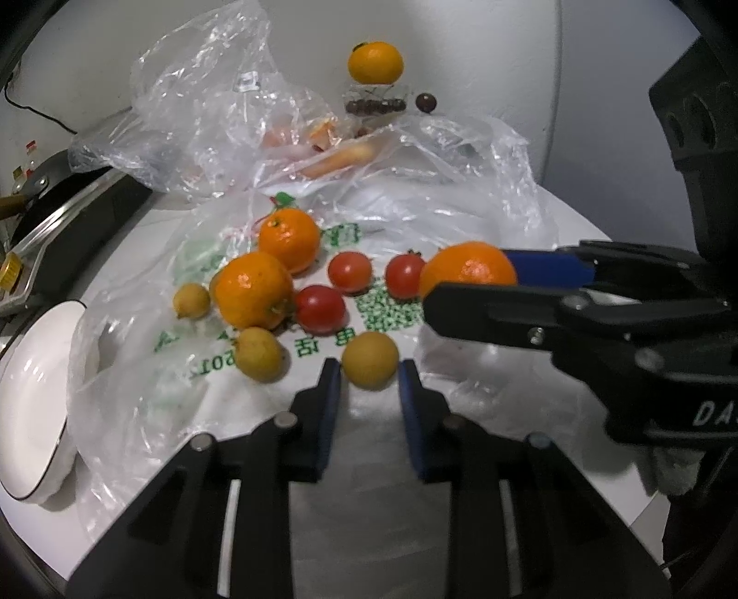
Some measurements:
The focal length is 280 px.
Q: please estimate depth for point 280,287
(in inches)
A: approx. 5.7 in
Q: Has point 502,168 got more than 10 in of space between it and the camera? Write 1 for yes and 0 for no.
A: 0
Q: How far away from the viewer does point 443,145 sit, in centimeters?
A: approx. 18.9 cm
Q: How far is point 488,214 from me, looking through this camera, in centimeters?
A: approx. 16.9 cm
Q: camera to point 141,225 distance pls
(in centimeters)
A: approx. 29.2 cm
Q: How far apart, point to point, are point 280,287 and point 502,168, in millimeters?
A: approx. 159 mm
